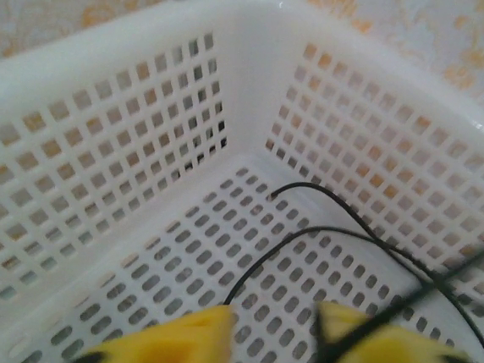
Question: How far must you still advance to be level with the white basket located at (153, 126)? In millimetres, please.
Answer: 110 millimetres

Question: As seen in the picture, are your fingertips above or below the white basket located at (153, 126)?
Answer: below

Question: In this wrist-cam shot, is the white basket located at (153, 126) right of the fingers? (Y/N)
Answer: N

